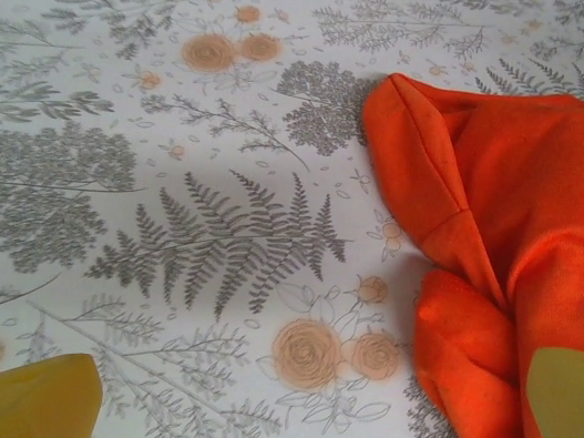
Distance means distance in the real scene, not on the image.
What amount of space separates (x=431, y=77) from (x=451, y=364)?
240mm

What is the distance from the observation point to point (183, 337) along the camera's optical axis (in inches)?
9.76

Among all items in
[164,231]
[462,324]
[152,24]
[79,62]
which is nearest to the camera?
[462,324]

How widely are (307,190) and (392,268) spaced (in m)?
0.078

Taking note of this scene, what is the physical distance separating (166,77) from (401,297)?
0.233m

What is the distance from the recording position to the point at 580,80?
0.372 m

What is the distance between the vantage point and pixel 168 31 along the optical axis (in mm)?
345

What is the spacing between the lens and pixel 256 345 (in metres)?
0.250

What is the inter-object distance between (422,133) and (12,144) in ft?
0.882

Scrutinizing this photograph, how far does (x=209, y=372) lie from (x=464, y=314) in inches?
5.59

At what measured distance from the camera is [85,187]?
281 mm

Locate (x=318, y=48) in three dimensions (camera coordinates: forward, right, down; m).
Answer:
(0.354, 0.022, -0.141)

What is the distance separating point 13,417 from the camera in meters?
0.071

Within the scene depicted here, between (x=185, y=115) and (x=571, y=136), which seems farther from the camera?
(x=185, y=115)

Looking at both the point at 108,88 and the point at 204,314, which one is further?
the point at 108,88

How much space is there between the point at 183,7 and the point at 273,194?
19.0 centimetres

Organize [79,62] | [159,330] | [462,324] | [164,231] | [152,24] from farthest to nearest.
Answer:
[152,24] > [79,62] > [164,231] > [159,330] > [462,324]

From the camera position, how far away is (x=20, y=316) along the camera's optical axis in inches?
9.61

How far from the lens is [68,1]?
0.347 meters

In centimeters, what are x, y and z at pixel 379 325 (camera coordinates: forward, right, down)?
(26.2, 5.3, 6.5)

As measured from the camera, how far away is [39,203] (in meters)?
0.273

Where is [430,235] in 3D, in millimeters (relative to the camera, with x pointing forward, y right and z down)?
(259, 84, 10)

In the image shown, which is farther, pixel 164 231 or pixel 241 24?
pixel 241 24
